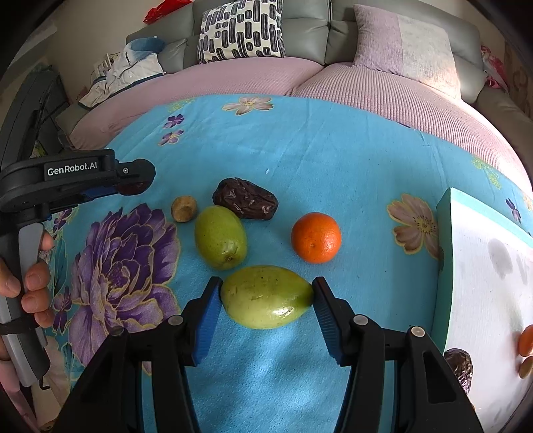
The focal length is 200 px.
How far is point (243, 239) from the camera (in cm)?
14.3
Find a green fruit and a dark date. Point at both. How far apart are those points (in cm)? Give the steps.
Green fruit: at (265, 296), depth ~ 9.9 cm
Dark date: at (249, 200), depth ~ 16.0 cm
Difference in the image plane ~ 5.8 cm
Depth difference = 16.0 - 9.9 = 6.1 cm
Total distance = sqrt(difference in the image plane**2 + depth difference**2) = sqrt(5.8**2 + 6.1**2) = 8.4 cm
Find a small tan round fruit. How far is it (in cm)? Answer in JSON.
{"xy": [184, 211], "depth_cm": 17.4}
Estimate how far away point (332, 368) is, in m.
0.10
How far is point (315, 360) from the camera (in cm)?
10.7
